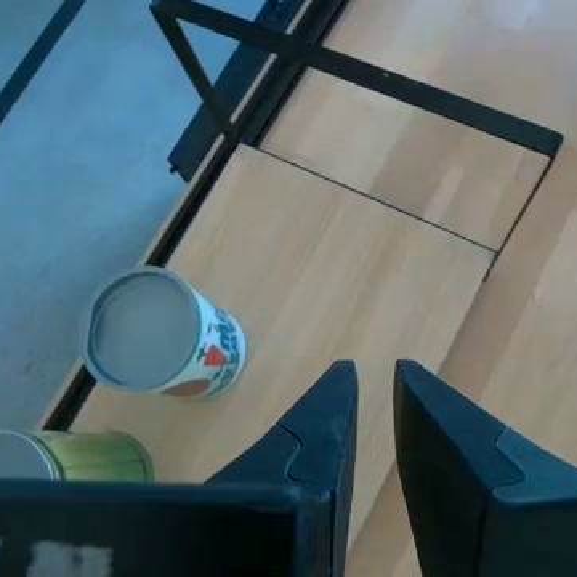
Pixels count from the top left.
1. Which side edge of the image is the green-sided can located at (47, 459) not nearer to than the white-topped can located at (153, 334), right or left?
right
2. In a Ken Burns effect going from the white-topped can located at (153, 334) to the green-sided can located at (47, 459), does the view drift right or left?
left
